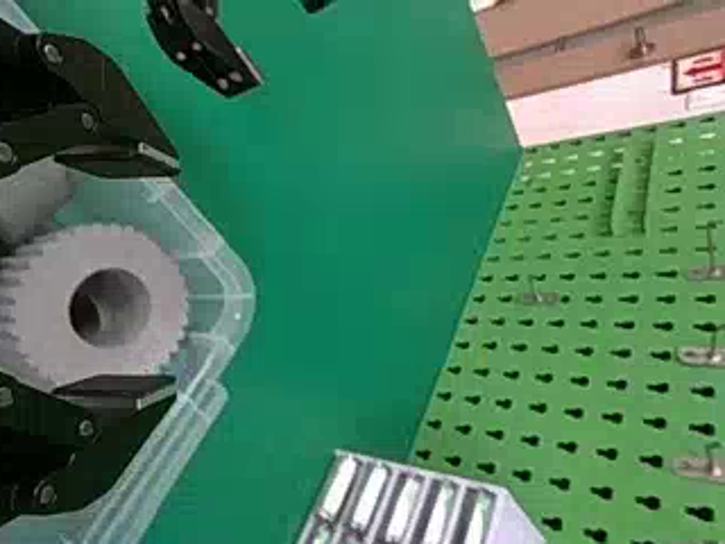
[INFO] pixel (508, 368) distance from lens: 30 inches.
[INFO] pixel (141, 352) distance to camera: 13 inches.
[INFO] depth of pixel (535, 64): 71 inches.
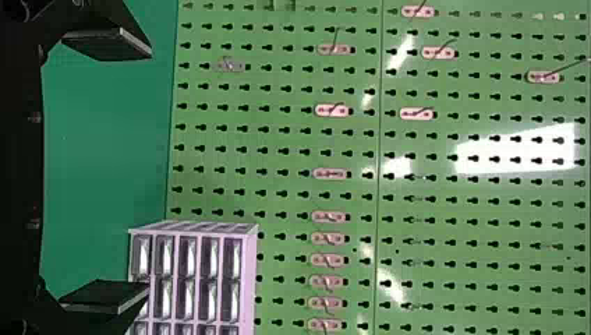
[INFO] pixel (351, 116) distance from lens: 28 inches.
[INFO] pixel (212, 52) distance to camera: 29 inches.
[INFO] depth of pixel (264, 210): 28 inches.
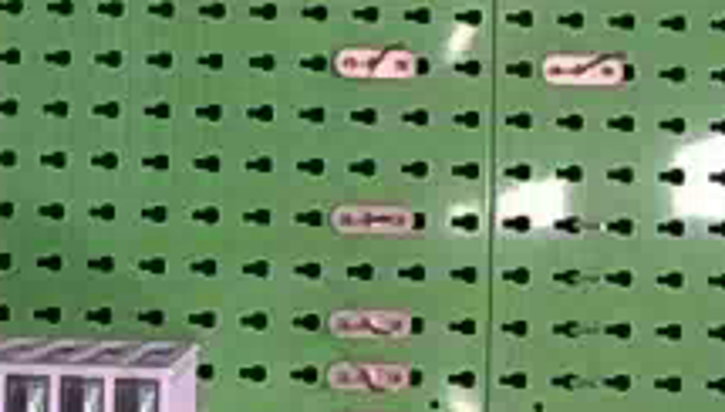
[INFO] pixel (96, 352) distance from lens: 24 inches.
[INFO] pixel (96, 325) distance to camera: 27 inches.
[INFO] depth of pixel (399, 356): 28 inches.
